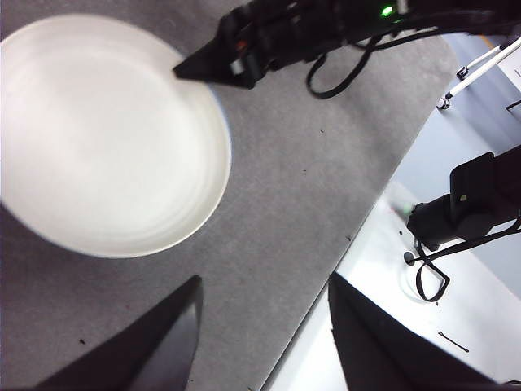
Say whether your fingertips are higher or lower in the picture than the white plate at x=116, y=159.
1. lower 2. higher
1.

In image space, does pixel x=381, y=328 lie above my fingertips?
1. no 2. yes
1.

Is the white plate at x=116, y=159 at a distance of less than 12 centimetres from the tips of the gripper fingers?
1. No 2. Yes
1.

